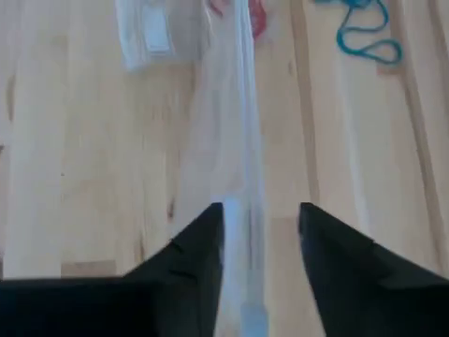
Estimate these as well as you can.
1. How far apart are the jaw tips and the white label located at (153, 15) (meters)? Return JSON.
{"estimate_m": 0.269}
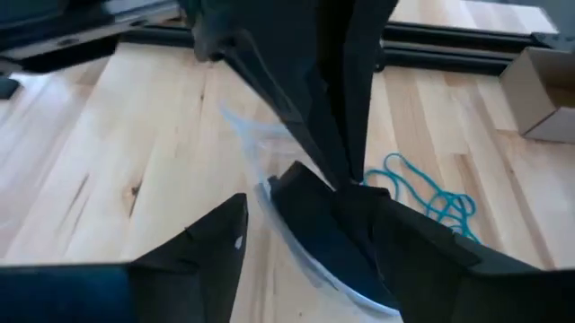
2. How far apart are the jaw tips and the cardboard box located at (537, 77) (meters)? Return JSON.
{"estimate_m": 0.378}
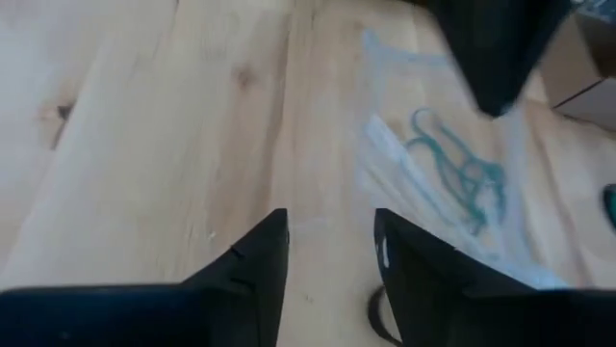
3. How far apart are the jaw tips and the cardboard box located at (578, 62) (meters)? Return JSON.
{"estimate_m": 0.364}
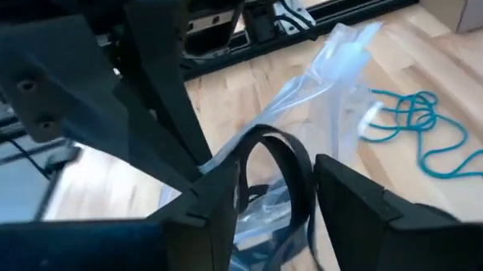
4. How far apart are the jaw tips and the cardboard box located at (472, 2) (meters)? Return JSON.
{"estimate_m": 0.387}
